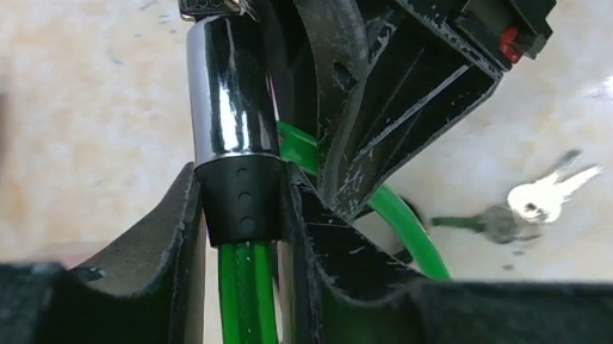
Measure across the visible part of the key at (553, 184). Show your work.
True span ≈ 3.7 cm
Edges: (520, 218), (573, 165)
Apparent span = √((573 - 520)² + (218 - 165)²) = 75 px
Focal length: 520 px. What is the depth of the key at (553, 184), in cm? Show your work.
Depth = focal length · true span / apparent span = 520 · 3.7 / 75 = 25.7 cm
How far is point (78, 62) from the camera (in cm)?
44.6
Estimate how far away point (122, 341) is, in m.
0.05
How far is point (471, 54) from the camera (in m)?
0.14
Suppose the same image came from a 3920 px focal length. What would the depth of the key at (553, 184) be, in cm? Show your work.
Depth = focal length · true span / apparent span = 3920 · 3.7 / 75 = 193.4 cm
